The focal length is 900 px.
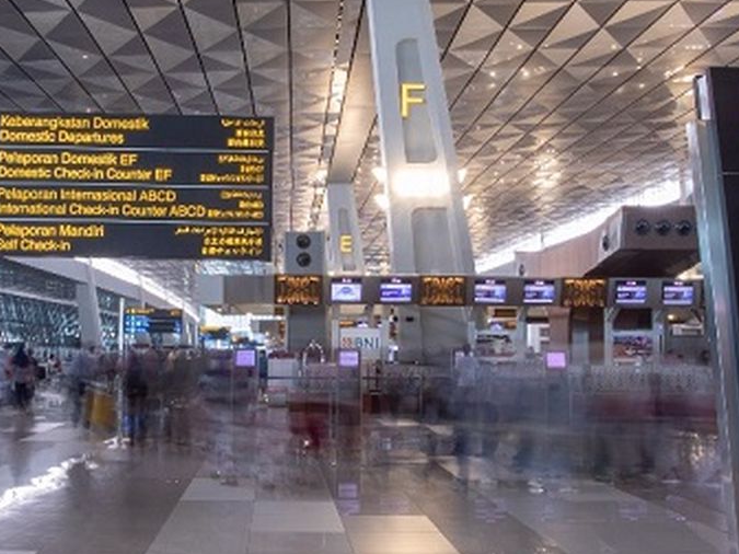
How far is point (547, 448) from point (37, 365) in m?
26.7

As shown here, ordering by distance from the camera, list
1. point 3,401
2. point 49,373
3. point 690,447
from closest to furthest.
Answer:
point 690,447 < point 3,401 < point 49,373

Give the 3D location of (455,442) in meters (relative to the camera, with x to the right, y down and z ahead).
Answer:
(1.51, 2.93, 15.79)

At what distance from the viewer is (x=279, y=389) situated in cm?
2167

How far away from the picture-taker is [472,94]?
29.5m

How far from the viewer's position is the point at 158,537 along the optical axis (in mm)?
7629

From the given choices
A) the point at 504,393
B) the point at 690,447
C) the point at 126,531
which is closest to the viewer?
the point at 126,531

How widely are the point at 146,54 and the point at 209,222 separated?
16.0 metres

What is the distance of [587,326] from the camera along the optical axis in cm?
3053

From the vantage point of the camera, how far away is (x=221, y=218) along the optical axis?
1017 cm

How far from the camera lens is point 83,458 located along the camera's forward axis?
42.6 feet

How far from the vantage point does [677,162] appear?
138ft

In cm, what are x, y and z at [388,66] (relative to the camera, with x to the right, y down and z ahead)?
(40, -474, 2058)

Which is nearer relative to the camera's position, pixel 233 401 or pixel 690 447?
pixel 690 447

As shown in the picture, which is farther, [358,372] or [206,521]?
[358,372]

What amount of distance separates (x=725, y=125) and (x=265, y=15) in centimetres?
1777

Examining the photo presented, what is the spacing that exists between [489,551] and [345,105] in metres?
24.4

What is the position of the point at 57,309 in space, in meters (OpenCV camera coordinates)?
(-25.10, 2.59, 70.69)

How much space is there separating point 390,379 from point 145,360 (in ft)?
25.1

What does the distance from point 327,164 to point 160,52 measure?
52.6ft

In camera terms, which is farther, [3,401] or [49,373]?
[49,373]

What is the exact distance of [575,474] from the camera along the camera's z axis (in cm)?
1208

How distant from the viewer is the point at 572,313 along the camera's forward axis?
30.4 m
